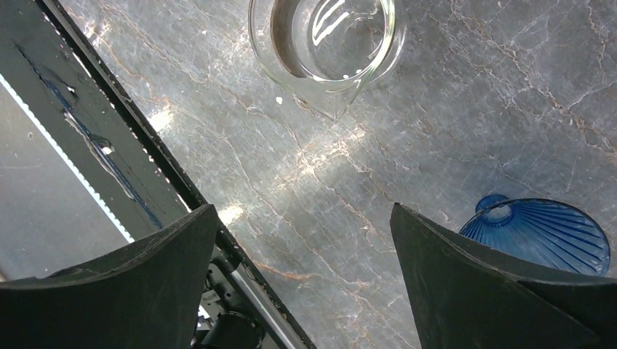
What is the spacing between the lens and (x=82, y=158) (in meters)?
0.402

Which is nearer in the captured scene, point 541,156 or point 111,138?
point 541,156

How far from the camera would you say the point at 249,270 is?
0.405 m

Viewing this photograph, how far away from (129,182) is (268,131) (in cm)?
21.0

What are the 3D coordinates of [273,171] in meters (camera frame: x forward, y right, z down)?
(0.338, -0.037, -0.004)

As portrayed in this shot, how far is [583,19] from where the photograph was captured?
224mm

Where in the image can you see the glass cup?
(319, 86)

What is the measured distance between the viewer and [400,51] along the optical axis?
0.864 feet

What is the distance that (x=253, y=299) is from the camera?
1.358 ft

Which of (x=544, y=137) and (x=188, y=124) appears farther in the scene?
(x=188, y=124)

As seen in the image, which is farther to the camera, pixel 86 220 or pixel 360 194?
pixel 86 220

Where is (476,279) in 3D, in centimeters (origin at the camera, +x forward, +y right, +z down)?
(7.5, 4.1, 2.5)

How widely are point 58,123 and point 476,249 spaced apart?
1.579 feet

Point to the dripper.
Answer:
[542, 233]

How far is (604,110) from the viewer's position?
0.239m

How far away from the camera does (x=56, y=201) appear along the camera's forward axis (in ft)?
1.465

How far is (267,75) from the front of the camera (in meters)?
0.302

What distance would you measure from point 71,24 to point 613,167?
0.540 m

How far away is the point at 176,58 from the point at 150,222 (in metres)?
0.212
